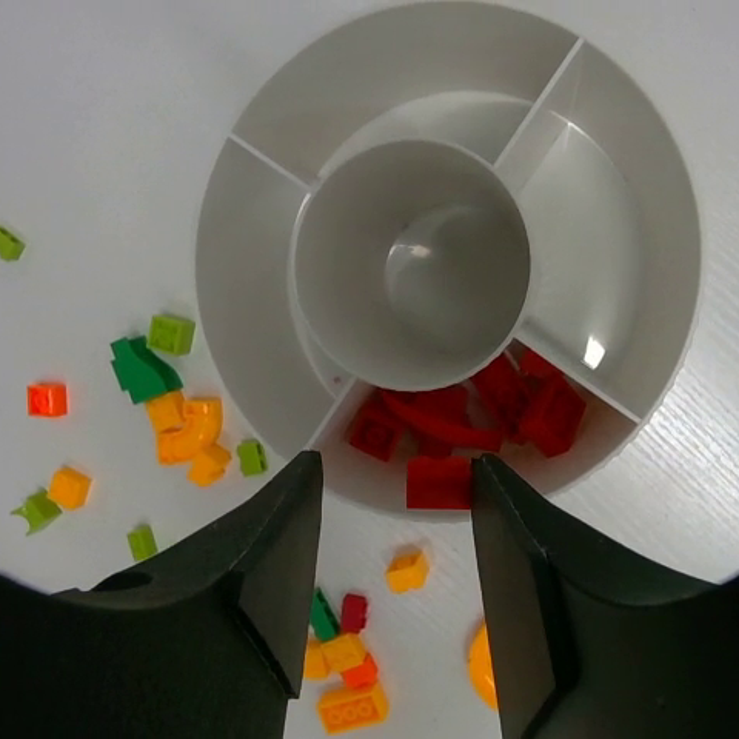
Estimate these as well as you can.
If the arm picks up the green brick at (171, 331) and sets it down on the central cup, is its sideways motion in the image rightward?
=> yes
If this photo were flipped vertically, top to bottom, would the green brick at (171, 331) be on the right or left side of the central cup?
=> left
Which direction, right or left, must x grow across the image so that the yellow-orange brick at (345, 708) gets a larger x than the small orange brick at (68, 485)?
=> right
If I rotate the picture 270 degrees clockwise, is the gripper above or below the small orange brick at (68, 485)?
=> above
